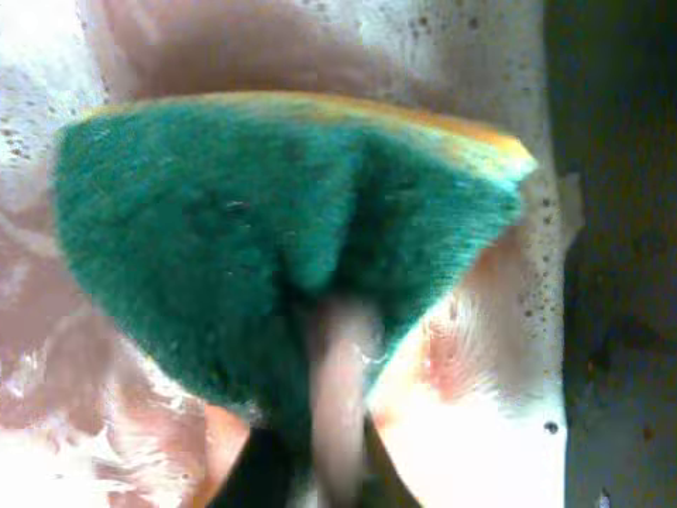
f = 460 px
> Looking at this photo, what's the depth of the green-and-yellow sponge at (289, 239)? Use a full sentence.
The range from the camera to the green-and-yellow sponge at (289, 239) is 79 millimetres.
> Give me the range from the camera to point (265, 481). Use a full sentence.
Point (265, 481) is at a depth of 60 millimetres.
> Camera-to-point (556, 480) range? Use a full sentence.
Point (556, 480) lies at roughly 103 millimetres from the camera.
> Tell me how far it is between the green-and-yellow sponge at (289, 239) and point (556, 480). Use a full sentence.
The straight-line distance between the green-and-yellow sponge at (289, 239) and point (556, 480) is 81 millimetres.
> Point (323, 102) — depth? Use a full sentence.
The scene depth at point (323, 102) is 80 millimetres.
